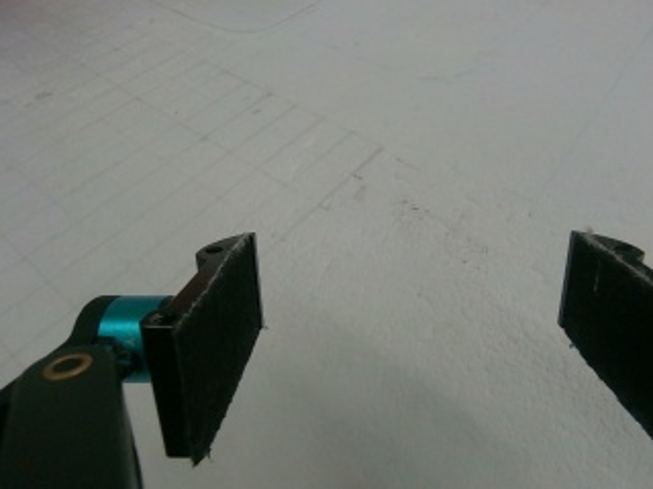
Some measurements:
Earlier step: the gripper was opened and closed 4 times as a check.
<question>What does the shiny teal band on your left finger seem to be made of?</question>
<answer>Metal, by the look of it.</answer>
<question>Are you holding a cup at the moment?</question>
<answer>No, nothing is held.</answer>
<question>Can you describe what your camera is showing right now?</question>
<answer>My two dark gripper fingers are open on either side of the view, with a teal band visible on the left one. Beyond them is a pale, slightly textured surface with faint grid lines and some smudges. No loose objects are sitting between the fingers.</answer>
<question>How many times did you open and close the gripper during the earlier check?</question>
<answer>4 times</answer>
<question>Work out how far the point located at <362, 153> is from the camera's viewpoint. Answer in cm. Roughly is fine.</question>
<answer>Roughly 22 centimeters from the viewpoint.</answer>
